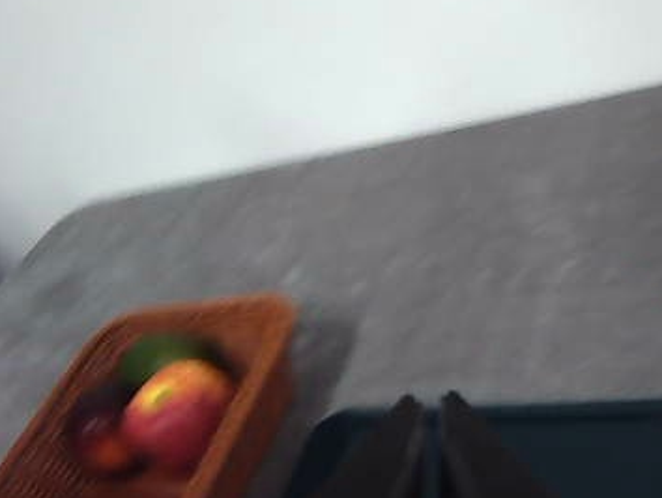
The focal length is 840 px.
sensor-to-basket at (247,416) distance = 54.8 cm
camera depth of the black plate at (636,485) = 43.9 cm
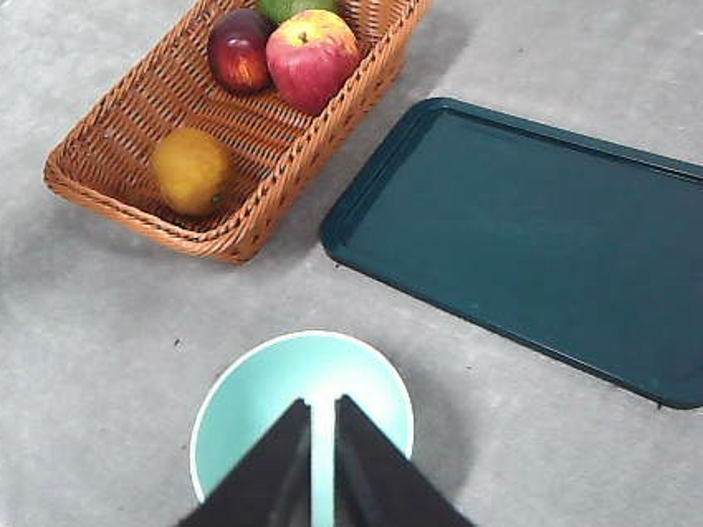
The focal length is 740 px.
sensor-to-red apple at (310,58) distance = 54.2 cm
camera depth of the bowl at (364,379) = 42.9 cm
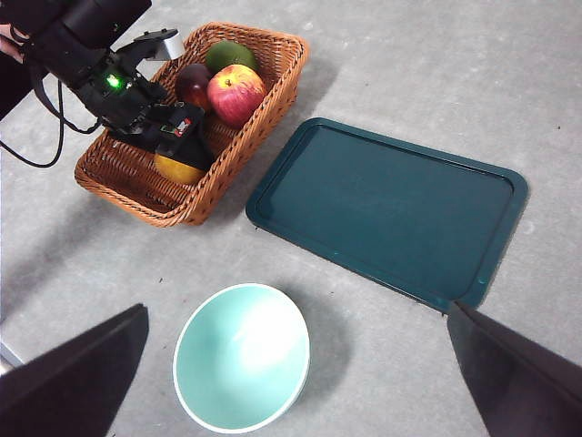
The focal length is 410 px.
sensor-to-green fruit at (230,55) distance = 53.7 cm
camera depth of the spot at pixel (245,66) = 53.7 cm
